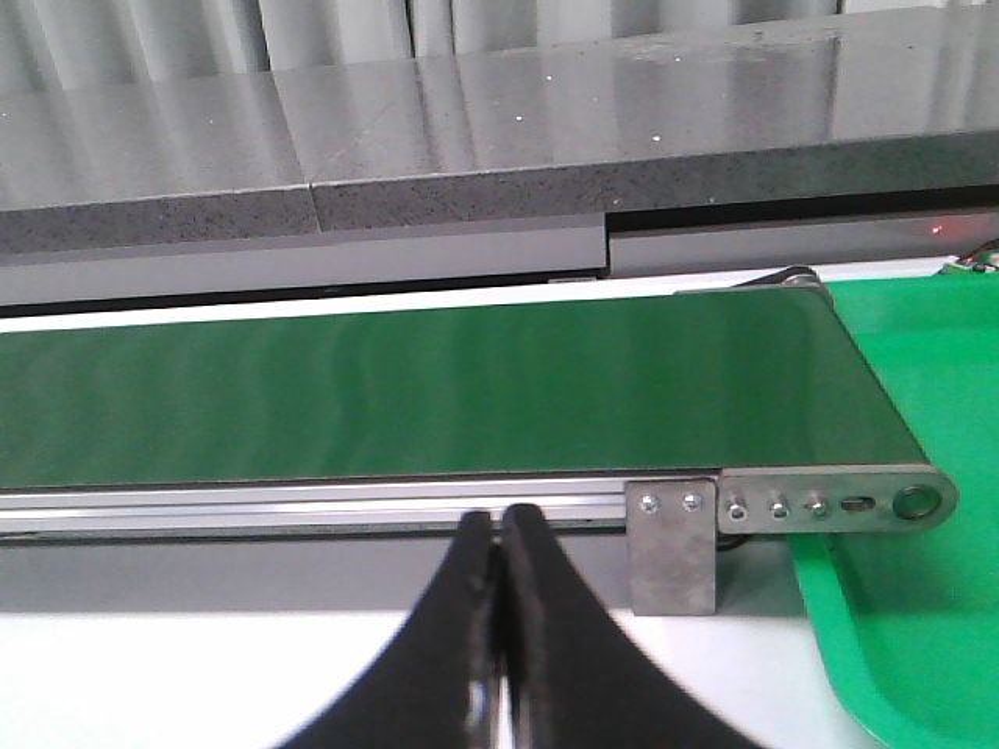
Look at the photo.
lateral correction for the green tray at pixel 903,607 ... Right by 15.6 centimetres
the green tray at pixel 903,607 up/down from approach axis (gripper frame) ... Down by 12.8 centimetres
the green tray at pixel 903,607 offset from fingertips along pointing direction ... 15.3 centimetres
